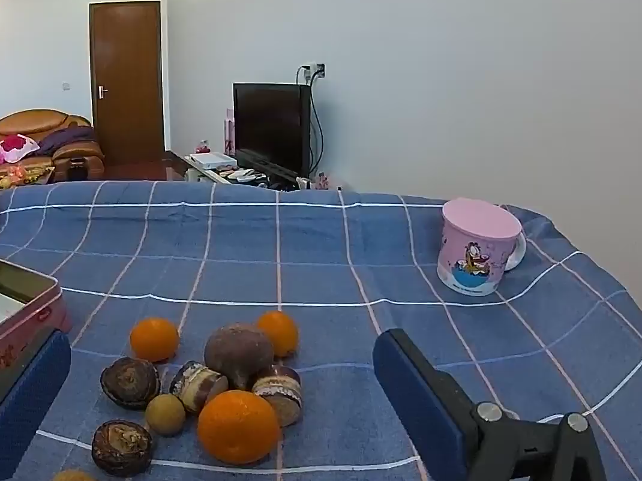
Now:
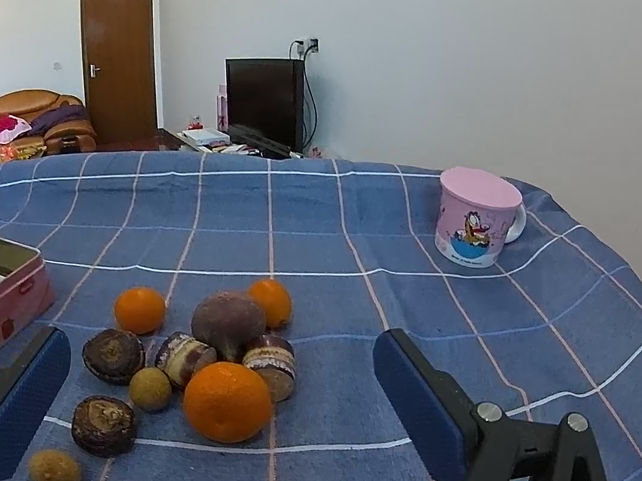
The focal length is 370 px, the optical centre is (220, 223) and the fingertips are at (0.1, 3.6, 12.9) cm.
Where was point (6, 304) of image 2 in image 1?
[25, 331]
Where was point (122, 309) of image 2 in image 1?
[138, 339]
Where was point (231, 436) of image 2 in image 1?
[241, 458]
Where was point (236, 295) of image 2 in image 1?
[246, 327]
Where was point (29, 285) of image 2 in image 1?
[46, 313]
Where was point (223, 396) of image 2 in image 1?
[234, 422]
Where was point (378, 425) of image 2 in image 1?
[377, 448]
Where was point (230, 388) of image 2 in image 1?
[241, 414]
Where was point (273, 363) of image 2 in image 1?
[281, 391]
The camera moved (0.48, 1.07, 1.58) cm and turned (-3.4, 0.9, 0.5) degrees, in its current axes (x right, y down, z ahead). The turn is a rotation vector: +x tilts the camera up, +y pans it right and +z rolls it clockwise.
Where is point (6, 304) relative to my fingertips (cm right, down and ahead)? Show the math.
In image 1: (25, 331)
Lens distortion: too large to triangulate
Estimated depth ≈ 25.0 cm
Right of the camera ≈ -16.8 cm
Down from the camera ≈ 6.3 cm
From the fingertips = (right, down, depth) − fingertips = (-16.8, 6.3, 25.0) − (0.1, 3.6, 12.9) = (-16.9, 2.7, 12.1) cm
If I closed now, would that point be between the fingertips? no
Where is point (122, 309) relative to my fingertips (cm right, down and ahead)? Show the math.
In image 1: (138, 339)
Lens distortion: small
With the camera's turn undone = (138, 339) rotated by (3.4, -0.9, -0.5) degrees = (134, 316)
Shift in x = 134 − 122 = 12 px
Pixels from centre = 134 − 220 = -86 px
Depth = (focal length × move right − pixels from centre × move ahead) ÷ shift = (370 × 0.48 − (-86) × 1.58) ÷ 12 = (177.6 − (-135.88)) ÷ 12 = 313.48 ÷ 12 = 26.1 cm
Right of the camera ≈ -7.2 cm
Down from the camera ≈ 6.4 cm
From the fingertips = (right, down, depth) − fingertips = (-7.2, 6.4, 26.1) − (0.1, 3.6, 12.9) = (-7.3, 2.8, 13.2) cm
If I closed now, would that point be between the fingertips? no
